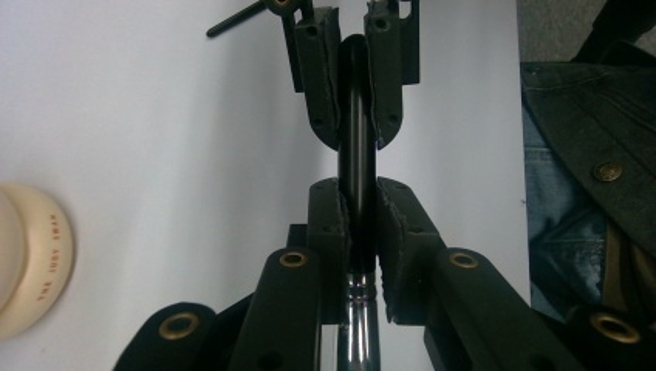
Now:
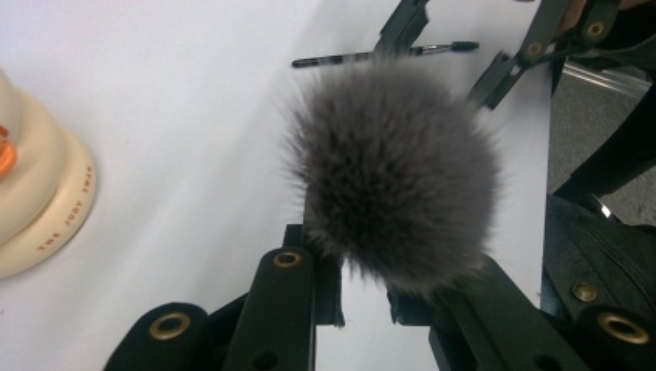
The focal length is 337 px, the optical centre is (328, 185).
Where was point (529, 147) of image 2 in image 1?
[496, 31]
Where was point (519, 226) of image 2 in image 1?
[495, 131]
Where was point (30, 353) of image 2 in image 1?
out of view
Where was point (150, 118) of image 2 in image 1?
[96, 144]
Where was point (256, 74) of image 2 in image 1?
[177, 61]
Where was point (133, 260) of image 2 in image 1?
[125, 281]
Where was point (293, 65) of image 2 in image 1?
[208, 36]
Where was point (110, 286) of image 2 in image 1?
[114, 309]
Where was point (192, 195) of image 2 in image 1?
[155, 207]
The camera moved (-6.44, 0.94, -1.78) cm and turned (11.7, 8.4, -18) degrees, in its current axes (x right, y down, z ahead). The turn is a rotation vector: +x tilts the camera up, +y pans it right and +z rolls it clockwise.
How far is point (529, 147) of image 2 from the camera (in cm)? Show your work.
In image 1: (496, 31)
Lens distortion: small
Without the rotation = (496, 31) rotated by (-11.7, -8.4, 18) degrees = (456, 158)
Disparity in x = 456 − 529 = -73 px
Pixels from centre = 456 − 328 = 128 px
Depth = (focal length × move right − pixels from centre × move ahead) / disparity = (337 × (-6.44) − 128 × (-1.78)) / (-73) = (-2170.28 − (-227.84)) / (-73) = -1942.44 / (-73) = 26.6 cm
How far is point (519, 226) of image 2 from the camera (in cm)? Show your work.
In image 1: (495, 131)
Lens distortion: small
Without the rotation = (495, 131) rotated by (-11.7, -8.4, 18) degrees = (436, 244)
Disparity in x = 436 − 519 = -83 px
Pixels from centre = 436 − 328 = 108 px
Depth = (focal length × move right − pixels from centre × move ahead) / disparity = (337 × (-6.44) − 108 × (-1.78)) / (-83) = (-2170.28 − (-192.24)) / (-83) = -1978.04 / (-83) = 23.8 cm
